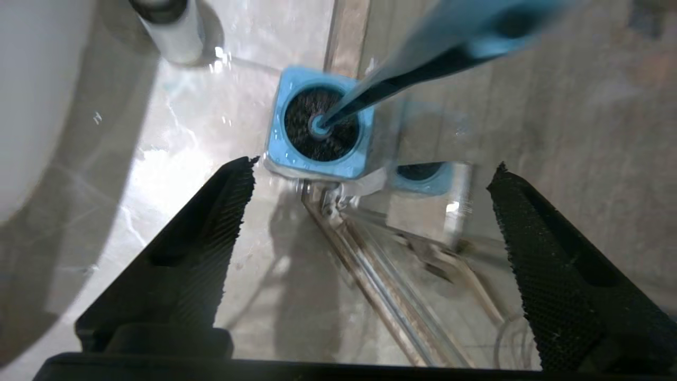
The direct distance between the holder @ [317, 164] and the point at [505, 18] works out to 25 cm.
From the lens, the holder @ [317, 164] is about 33 cm away.
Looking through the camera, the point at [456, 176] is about 21 cm away.
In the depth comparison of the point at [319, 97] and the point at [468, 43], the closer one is the point at [468, 43].
